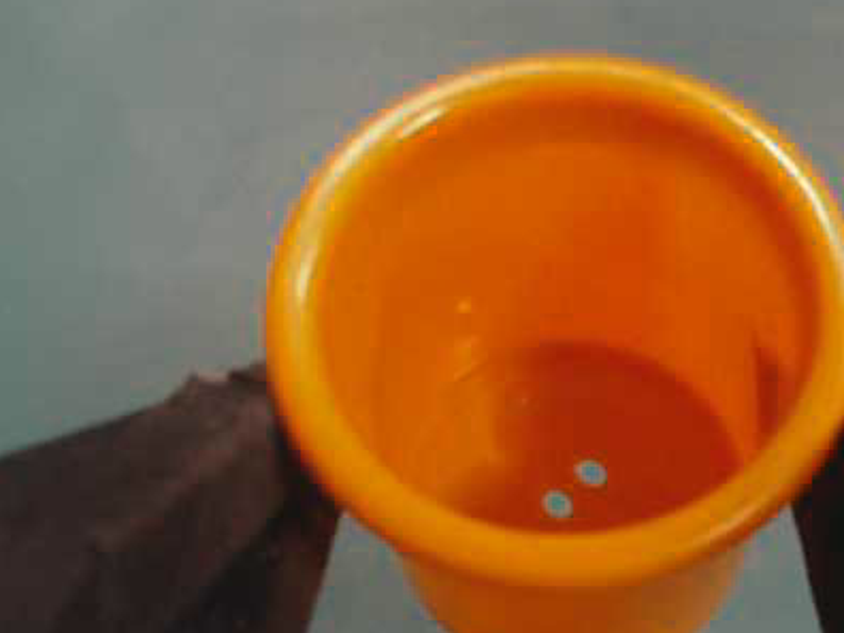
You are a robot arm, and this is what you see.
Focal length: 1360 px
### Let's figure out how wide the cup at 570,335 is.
The cup at 570,335: about 52 millimeters.

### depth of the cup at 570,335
I'd say 159 millimeters.

